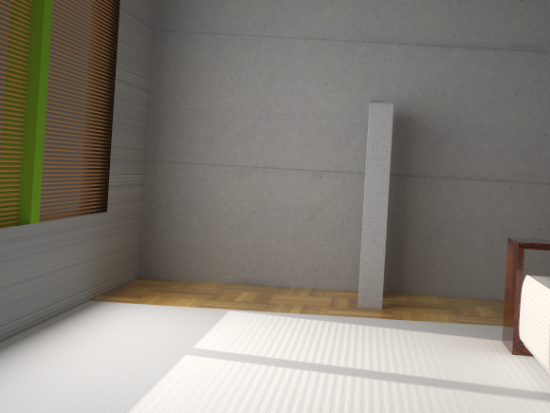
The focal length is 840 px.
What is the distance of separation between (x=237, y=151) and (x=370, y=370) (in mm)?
3544

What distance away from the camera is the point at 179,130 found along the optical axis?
311 inches

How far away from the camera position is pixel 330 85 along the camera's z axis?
772cm

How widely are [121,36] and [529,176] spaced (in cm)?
381

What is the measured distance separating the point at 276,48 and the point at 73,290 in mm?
2947

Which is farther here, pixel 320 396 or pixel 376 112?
pixel 376 112

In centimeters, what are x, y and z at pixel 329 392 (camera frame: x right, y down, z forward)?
(28, 93, 424)

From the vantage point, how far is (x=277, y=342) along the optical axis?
5381 mm

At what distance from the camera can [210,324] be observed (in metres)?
5.89

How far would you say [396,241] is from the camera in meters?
7.72

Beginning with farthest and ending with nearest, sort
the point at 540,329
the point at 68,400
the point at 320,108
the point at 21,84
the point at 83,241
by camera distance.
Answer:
the point at 320,108 > the point at 83,241 > the point at 21,84 > the point at 540,329 > the point at 68,400

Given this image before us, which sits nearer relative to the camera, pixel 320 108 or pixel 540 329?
pixel 540 329

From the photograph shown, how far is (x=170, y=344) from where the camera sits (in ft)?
17.1

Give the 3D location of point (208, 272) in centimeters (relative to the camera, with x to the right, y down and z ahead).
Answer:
(-61, 60, 792)

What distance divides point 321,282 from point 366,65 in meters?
2.06

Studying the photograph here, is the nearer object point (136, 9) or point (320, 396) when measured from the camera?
point (320, 396)

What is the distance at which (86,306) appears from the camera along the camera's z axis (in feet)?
20.9

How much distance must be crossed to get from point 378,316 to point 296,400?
2.49 meters

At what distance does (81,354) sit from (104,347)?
211 millimetres

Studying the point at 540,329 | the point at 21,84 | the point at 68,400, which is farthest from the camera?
the point at 21,84

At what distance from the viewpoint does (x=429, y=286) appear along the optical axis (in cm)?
770

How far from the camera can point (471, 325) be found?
6.27 metres

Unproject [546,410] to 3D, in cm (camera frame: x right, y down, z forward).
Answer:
(132, 99, 405)
